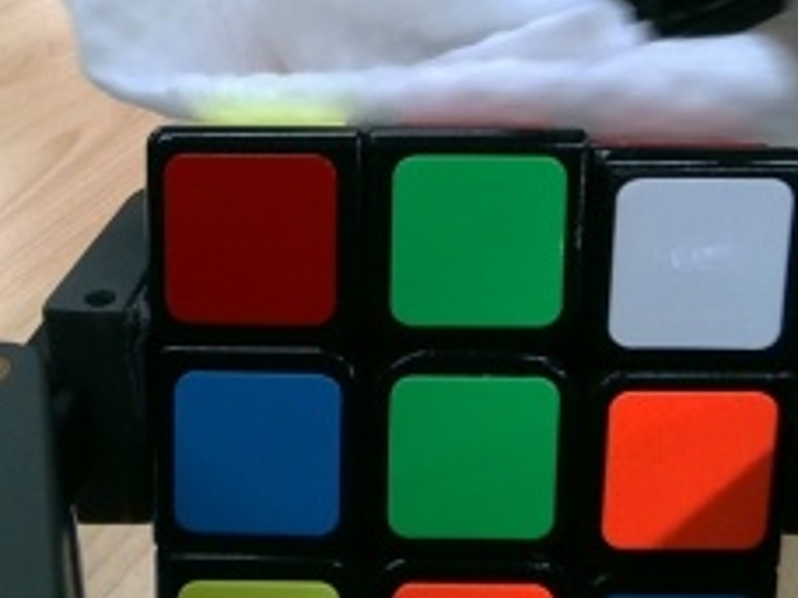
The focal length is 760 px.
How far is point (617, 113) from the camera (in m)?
0.071
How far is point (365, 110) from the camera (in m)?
0.073
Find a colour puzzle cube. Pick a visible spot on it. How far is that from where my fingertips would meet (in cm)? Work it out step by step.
Where the fingertips would meet: pixel (423, 230), depth: about 11.2 cm
Colour puzzle cube: pixel (474, 389), depth: about 7.3 cm
Ahead = object depth - fingertip depth = 7.3 - 11.2 = -3.9 cm
Right of the fingertips: about 0.2 cm
Down from the fingertips: about 1.5 cm
Total distance = sqrt(ahead^2 + right^2 + down^2) = sqrt((-3.9)^2 + 0.2^2 + 1.5^2) = 4.2 cm
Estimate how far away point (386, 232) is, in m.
0.072
